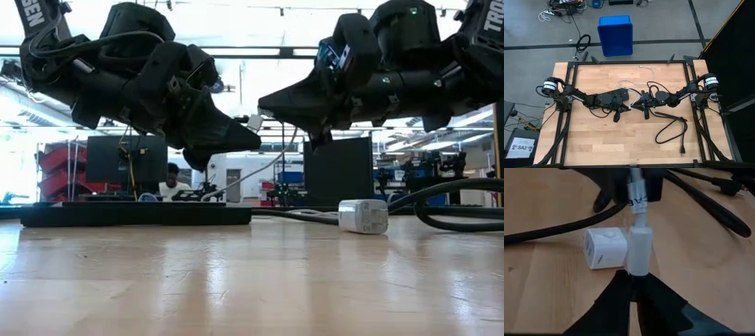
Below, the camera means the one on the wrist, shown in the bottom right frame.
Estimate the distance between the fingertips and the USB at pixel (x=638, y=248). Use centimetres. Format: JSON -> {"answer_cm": 2}
